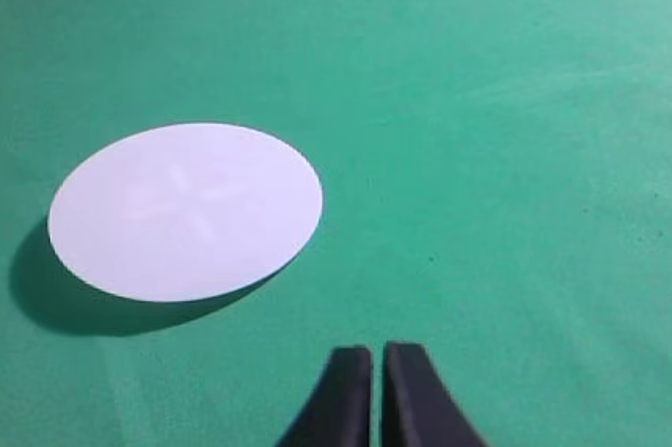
How far forward until the jaws are level with the flat white round plate at x=184, y=210 in millimeters?
=> 216 mm
How much left-right adjustment before the fingers are lined up with the flat white round plate at x=184, y=210 in millimeters?
=> Left 84 mm
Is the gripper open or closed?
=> The gripper looks nearly closed, with only a narrow gap between its fingers.
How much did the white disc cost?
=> Can't tell from the photo.
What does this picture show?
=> A flat white round disc casts a shadow on a green surface, with two dark gripper fingers at the bottom edge.
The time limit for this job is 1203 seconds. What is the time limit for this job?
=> 1203 seconds
